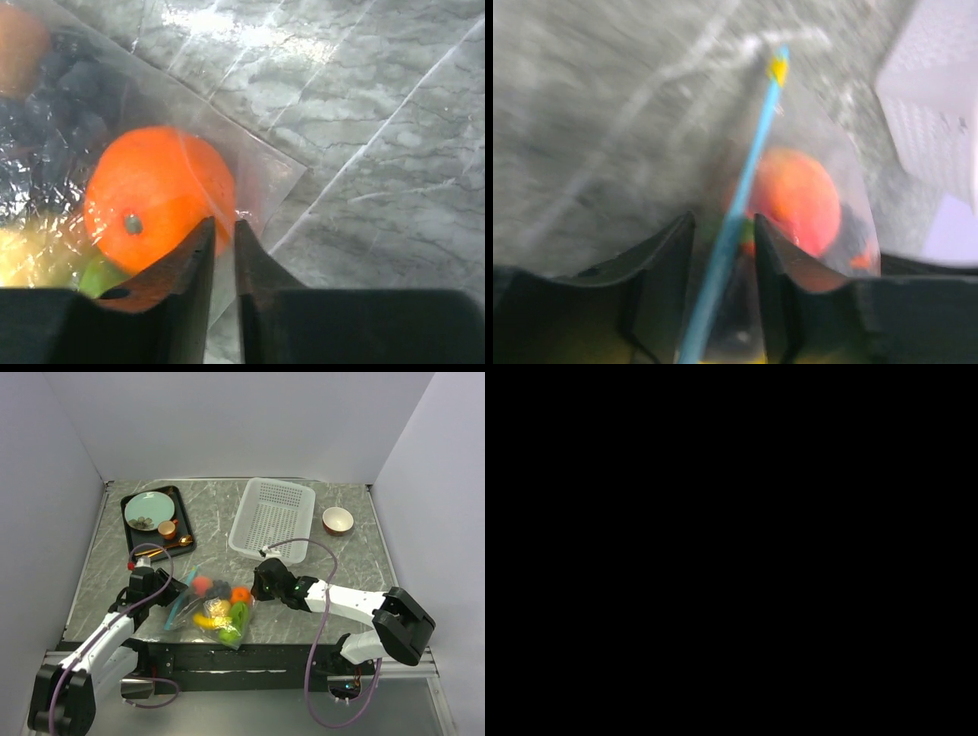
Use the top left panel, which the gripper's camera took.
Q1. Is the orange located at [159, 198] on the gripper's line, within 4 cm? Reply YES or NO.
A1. YES

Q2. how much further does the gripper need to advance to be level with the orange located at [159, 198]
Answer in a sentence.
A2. Along the gripper's pointing direction, the orange located at [159, 198] lies ahead of the fingertips by 8 mm.

